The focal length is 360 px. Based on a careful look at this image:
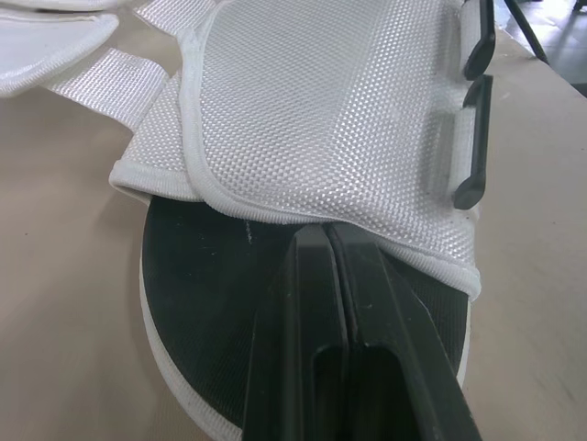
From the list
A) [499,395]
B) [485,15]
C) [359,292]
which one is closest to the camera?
[359,292]

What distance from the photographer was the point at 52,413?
8.6 cm

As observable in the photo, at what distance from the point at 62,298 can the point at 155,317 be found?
0.125ft

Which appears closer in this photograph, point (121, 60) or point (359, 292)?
point (359, 292)

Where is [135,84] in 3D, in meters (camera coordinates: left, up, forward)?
(0.056, 0.047, 0.125)

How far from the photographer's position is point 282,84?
4.47 inches

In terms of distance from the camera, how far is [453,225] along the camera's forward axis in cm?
9.8

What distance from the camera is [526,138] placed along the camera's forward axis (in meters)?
0.165

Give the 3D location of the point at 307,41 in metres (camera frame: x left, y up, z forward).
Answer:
(-0.004, 0.061, 0.121)

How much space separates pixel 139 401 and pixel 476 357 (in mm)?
84

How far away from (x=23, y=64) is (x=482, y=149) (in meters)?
0.138

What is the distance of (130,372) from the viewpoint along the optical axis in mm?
93

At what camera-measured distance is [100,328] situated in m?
0.103

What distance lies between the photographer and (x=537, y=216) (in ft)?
0.414

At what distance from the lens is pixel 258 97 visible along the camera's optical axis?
0.112 metres

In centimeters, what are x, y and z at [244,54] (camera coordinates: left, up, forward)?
(1.7, 5.7, 12.4)

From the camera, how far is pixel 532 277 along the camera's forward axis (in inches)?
4.19

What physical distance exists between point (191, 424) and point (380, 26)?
130 mm

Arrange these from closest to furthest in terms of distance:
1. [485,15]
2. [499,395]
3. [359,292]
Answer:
[359,292]
[499,395]
[485,15]

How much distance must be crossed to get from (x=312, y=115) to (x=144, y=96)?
6.2cm

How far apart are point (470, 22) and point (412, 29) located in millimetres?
19
